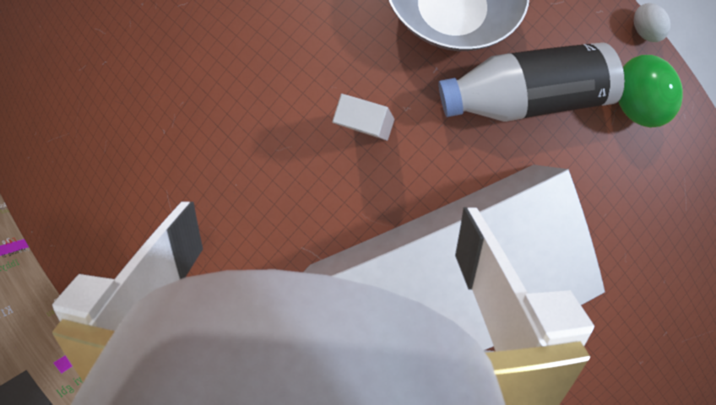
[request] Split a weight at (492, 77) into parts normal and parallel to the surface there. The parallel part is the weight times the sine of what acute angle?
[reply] Approximately 30 deg
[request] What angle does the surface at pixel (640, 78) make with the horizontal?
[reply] Approximately 52 deg
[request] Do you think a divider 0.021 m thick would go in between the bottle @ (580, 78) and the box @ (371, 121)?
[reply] Yes
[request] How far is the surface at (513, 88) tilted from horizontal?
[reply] Approximately 10 deg
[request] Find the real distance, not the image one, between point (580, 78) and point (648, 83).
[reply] Approximately 0.066 m
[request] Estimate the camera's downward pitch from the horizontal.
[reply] Approximately 78 deg
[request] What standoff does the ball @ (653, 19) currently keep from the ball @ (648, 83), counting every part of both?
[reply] Approximately 0.027 m
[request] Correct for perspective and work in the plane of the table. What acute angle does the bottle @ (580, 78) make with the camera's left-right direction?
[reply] Approximately 12 deg
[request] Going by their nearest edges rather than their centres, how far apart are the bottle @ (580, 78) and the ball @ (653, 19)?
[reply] Approximately 0.063 m
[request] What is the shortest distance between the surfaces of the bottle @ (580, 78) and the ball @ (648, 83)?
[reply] Approximately 0.008 m
